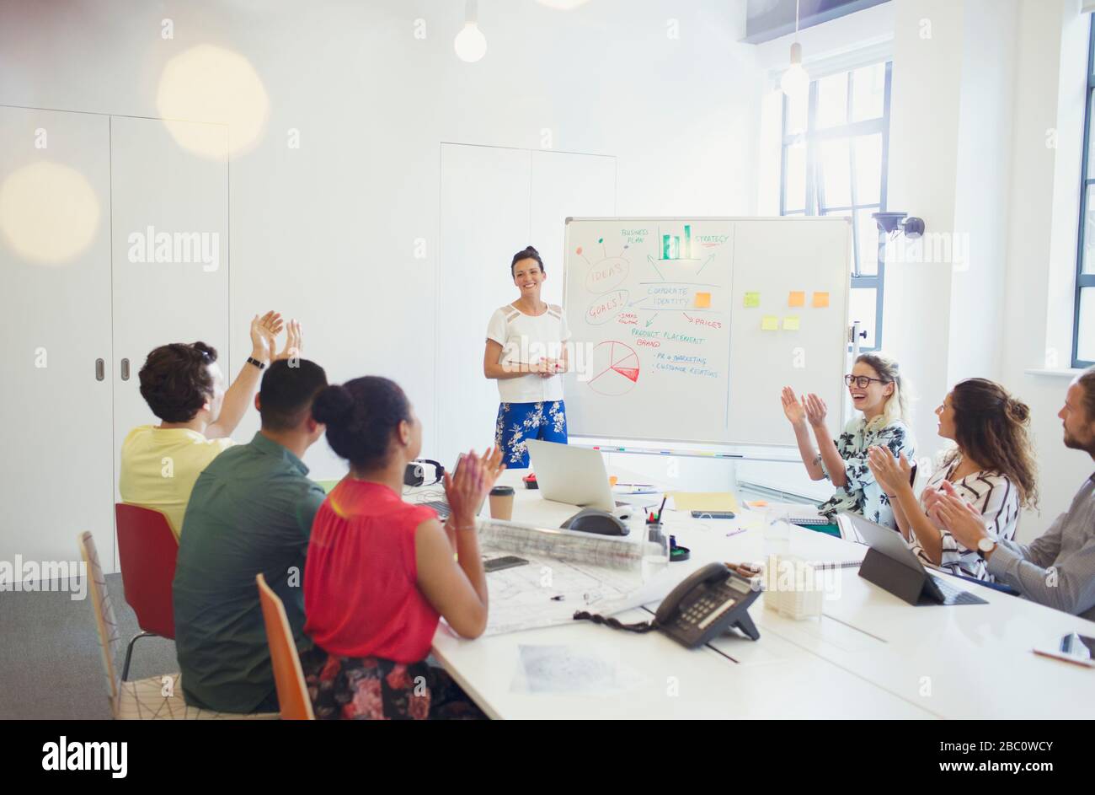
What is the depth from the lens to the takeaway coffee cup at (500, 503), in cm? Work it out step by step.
Edges: (502, 485), (502, 520)
True size across the view ≈ 10.9 cm
Size in the image = 520 - 485 = 35 px
Focal length ≈ 880 px
Distance = focal length * true size / size in the image = 880 * 10.9 / 35 = 274.1 cm
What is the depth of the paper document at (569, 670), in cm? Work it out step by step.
Edges: (513, 678), (638, 678)
True size across the view ≈ 23.7 cm
Size in the image = 638 - 513 = 125 px
Distance = focal length * true size / size in the image = 880 * 23.7 / 125 = 166.8 cm
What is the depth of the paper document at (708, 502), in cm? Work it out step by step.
Edges: (671, 501), (737, 502)
True size across the view ≈ 23.3 cm
Size in the image = sqrt((737 - 671)^2 + (502 - 501)^2) = 66 px
Distance = focal length * true size / size in the image = 880 * 23.3 / 66 = 310.7 cm
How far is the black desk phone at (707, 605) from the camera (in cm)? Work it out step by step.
Edges: (653, 621), (753, 622)
True size across the view ≈ 21.1 cm
Size in the image = sqrt((753 - 653)^2 + (622 - 621)^2) = 100 px
Distance = focal length * true size / size in the image = 880 * 21.1 / 100 = 185.7 cm
